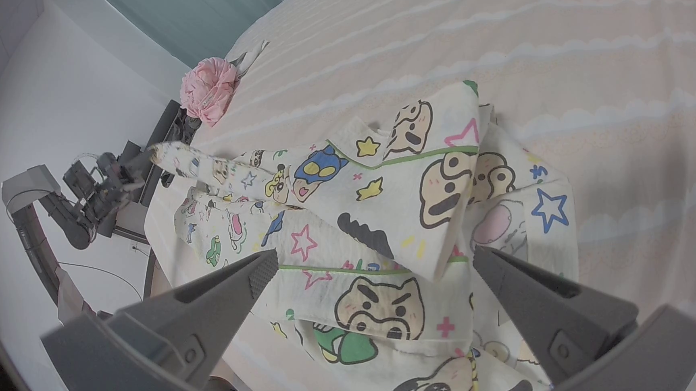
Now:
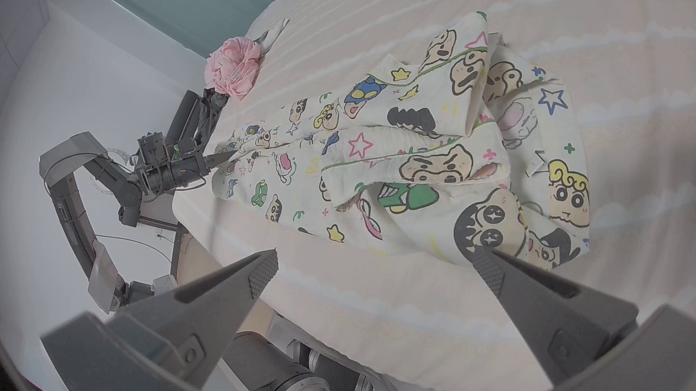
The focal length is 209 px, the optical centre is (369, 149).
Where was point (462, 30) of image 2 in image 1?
[442, 109]
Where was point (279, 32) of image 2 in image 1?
[256, 55]
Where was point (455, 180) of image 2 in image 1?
[401, 336]
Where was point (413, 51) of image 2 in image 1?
[383, 108]
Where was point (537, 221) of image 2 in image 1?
[497, 377]
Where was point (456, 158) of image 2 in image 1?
[409, 301]
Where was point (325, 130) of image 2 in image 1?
[274, 203]
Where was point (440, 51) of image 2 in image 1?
[409, 134]
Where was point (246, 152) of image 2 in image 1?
[205, 195]
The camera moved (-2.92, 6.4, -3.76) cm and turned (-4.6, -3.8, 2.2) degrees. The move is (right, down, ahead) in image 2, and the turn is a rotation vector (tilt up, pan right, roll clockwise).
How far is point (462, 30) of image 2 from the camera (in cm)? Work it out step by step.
Match in image 1: (442, 109)
Lens distortion: too large to triangulate
Depth ≈ 14.8 cm
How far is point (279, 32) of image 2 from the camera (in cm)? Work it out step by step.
Match in image 1: (256, 55)
Lens distortion: too large to triangulate
Depth ≈ 64.4 cm
